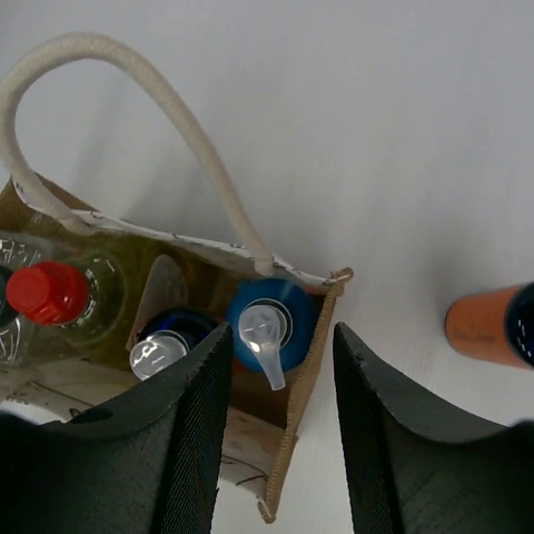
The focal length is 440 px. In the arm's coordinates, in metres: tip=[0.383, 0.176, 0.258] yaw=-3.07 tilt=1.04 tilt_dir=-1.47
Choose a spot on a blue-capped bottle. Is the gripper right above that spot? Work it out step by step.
Blue-capped bottle: pixel (272, 316)
Where the gripper would land: (291, 335)
Error right in the picture ~ -0.008 m
Error up in the picture ~ 0.009 m
Picture right, in the arm's axes = (cos(yaw), sin(yaw)) = (cos(-3.07), sin(-3.07)) = (-0.997, -0.072)
Picture up, in the arm's axes = (-sin(yaw), cos(yaw)) = (0.072, -0.997)
Move = error right * picture right + error up * picture up = -0.008 * (-0.997, -0.072) + 0.009 * (0.072, -0.997) = (0.009, -0.008) m
Target = tip + move = (0.383, 0.176) + (0.009, -0.008) = (0.392, 0.168) m
Length of the move = sqrt(0.009**2 + (-0.008)**2) = 0.012 m
Lined up (within 0.02 m)? 0.012 < 0.02, so yes
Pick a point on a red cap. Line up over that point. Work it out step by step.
Red cap: pixel (49, 292)
Where the gripper would land: (291, 335)
Error right in the picture ~ -0.105 m
Error up in the picture ~ 0.018 m
Picture right, in the arm's axes = (cos(yaw), sin(yaw)) = (cos(-3.07), sin(-3.07)) = (-0.997, -0.072)
Picture up, in the arm's axes = (-sin(yaw), cos(yaw)) = (0.072, -0.997)
Move = error right * picture right + error up * picture up = -0.105 * (-0.997, -0.072) + 0.018 * (0.072, -0.997) = (0.106, -0.010) m
Target = tip + move = (0.383, 0.176) + (0.106, -0.010) = (0.489, 0.166) m
Length of the move = sqrt(0.106**2 + (-0.010)**2) = 0.106 m
Lined up to begin with (within 0.02 m)? 0.106 >= 0.02, so no
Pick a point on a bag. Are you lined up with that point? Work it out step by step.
Bag: pixel (33, 206)
Where the gripper would land: (291, 335)
Error right in the picture ~ -0.146 m
Error up in the picture ~ 0.072 m
Picture right, in the arm's axes = (cos(yaw), sin(yaw)) = (cos(-3.07), sin(-3.07)) = (-0.997, -0.072)
Picture up, in the arm's axes = (-sin(yaw), cos(yaw)) = (0.072, -0.997)
Move = error right * picture right + error up * picture up = -0.146 * (-0.997, -0.072) + 0.072 * (0.072, -0.997) = (0.151, -0.061) m
Target = tip + move = (0.383, 0.176) + (0.151, -0.061) = (0.534, 0.115) m
Length of the move = sqrt(0.151**2 + (-0.061)**2) = 0.163 m
Lined up (within 0.02 m)? 0.163 >= 0.02, so no
